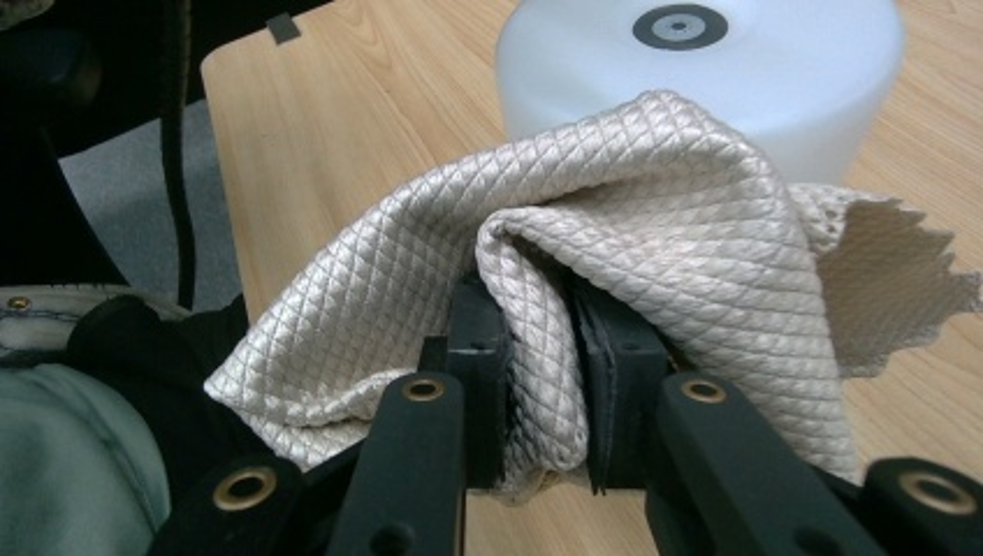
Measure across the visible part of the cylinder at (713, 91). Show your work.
Actual size ≈ 7.4 cm
Opposite edges: (499, 91), (884, 91)
Size in pixels = 884 - 499 = 385 px
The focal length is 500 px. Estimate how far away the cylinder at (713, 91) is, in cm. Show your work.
Depth = focal length · actual size / size in pixels = 500 · 7.4 / 385 = 9.6 cm
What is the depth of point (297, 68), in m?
0.376
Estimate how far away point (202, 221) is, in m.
1.307
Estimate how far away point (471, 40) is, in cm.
35.3
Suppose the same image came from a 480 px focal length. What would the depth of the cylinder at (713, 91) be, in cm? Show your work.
Depth = focal length · actual size / size in pixels = 480 · 7.4 / 385 = 9.2 cm
